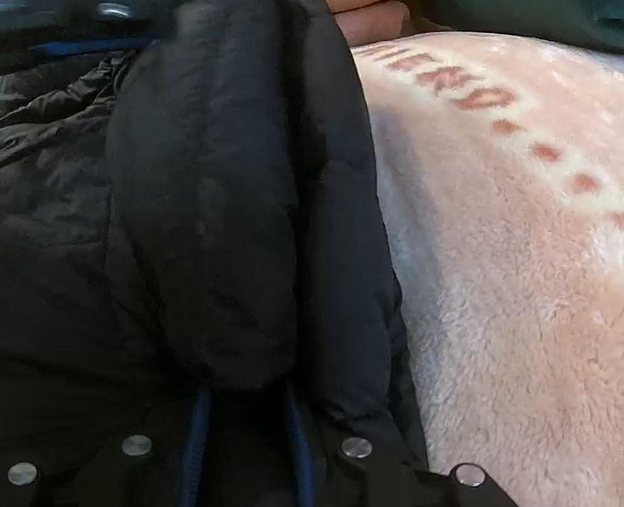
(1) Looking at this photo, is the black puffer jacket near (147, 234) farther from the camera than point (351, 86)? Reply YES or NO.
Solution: NO
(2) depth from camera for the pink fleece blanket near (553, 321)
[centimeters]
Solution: 8.7 centimeters or so.
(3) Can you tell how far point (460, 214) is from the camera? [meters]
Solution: The camera is 0.120 meters from point (460, 214).
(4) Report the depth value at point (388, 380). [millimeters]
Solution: Maybe 93 millimeters.
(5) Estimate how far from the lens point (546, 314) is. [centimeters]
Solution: It's roughly 8.9 centimeters from the lens.
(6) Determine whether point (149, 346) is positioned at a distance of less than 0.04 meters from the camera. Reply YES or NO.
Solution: NO
